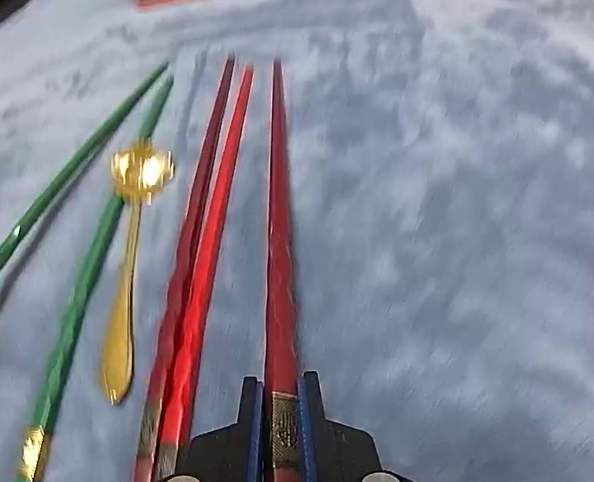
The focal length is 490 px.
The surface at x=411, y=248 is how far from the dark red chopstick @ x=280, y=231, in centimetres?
~4.8 cm
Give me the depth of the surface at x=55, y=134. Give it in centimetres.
~25.5 cm
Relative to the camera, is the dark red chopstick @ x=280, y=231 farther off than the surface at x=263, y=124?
no
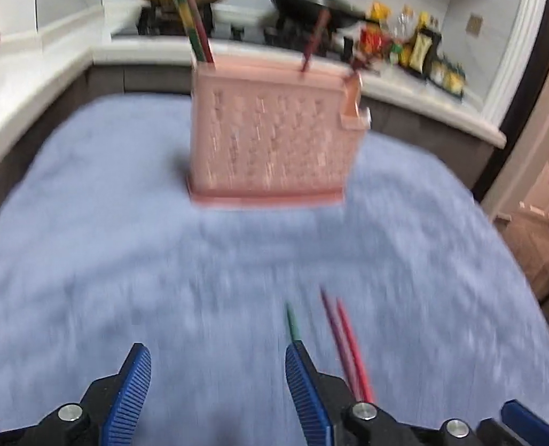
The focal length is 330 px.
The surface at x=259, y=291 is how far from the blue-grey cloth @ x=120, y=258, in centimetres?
~12.4 cm
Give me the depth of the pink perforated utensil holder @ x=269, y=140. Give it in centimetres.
~30.8 cm
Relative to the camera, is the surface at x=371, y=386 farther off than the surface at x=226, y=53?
no
